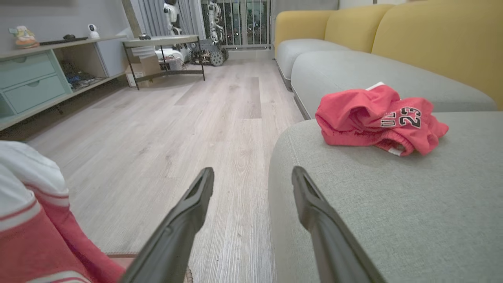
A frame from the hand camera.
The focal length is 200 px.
What does the red garment at 366,118 measure across?
Roughly 10.7 cm.
How long is the red garment at 366,118 from one end to the other?
24.1 cm, roughly.
What's the z-distance of the red garment at 366,118 from the camera?
That's 32.1 cm.
